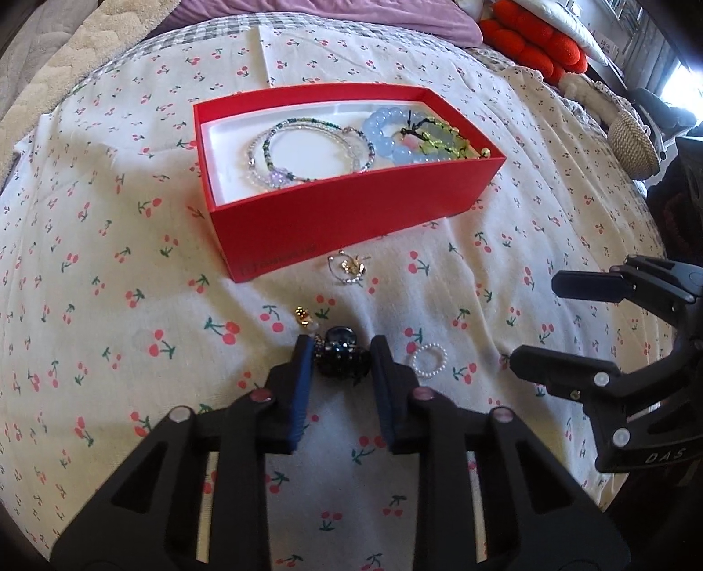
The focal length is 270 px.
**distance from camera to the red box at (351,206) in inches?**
4.7 in.

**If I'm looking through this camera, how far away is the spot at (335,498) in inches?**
3.7 in.

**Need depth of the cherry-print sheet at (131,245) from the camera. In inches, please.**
4.9 in.

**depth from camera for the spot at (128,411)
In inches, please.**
3.6 in.

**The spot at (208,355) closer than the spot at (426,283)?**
Yes.

